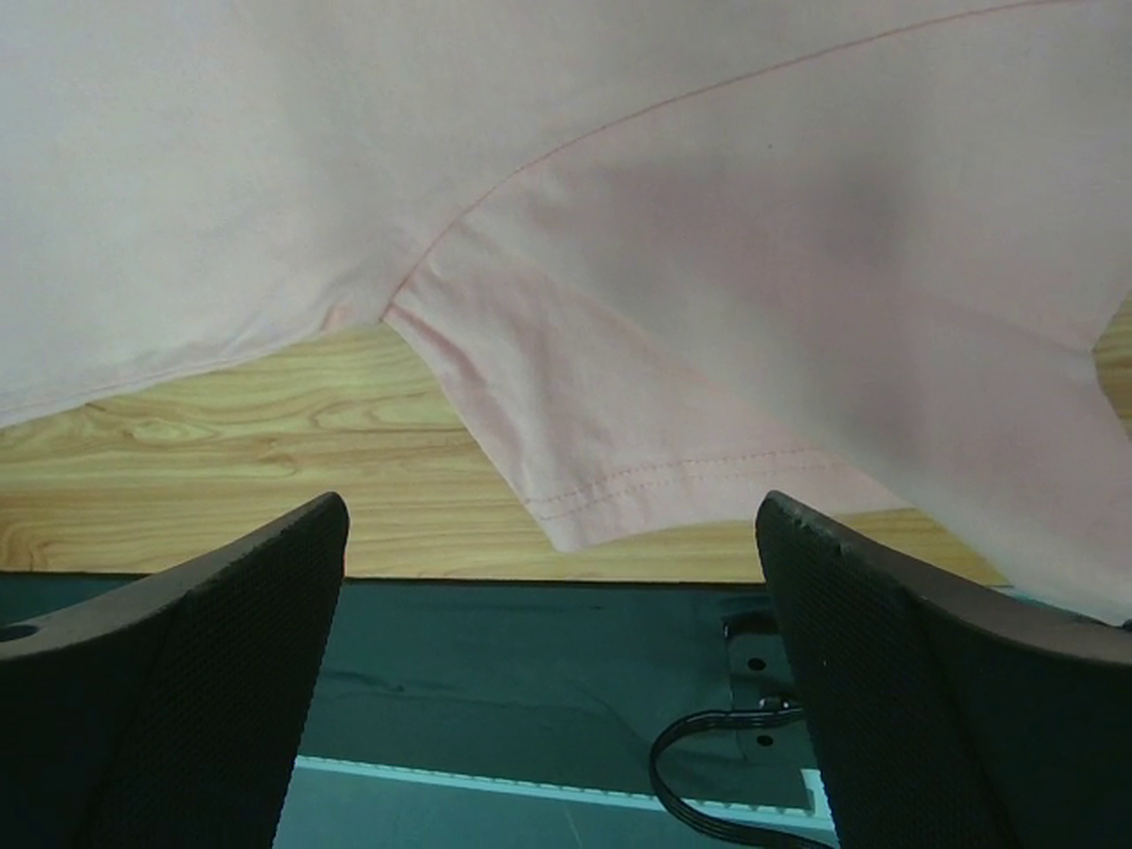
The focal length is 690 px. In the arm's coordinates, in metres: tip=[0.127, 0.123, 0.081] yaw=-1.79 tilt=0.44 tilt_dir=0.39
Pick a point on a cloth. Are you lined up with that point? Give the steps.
Cloth: pixel (713, 255)
Where the gripper would land: (615, 380)
Offset right in the image: about 0.026 m
Offset up in the image: about 0.041 m
Image right, in the arm's axes = (cos(yaw), sin(yaw)) = (cos(-1.79), sin(-1.79)) = (-0.217, -0.976)
Image up, in the arm's axes = (-sin(yaw), cos(yaw)) = (0.976, -0.217)
Move = offset right * image right + offset up * image up = 0.026 * (-0.217, -0.976) + 0.041 * (0.976, -0.217) = (0.034, -0.034) m
Goal = tip + move = (0.127, 0.123) + (0.034, -0.034) = (0.161, 0.089) m
Distance to move = sqrt(0.034^2 + (-0.034)^2) = 0.048 m
Lined up (within 0.02 m)? 0.048 >= 0.02, so no
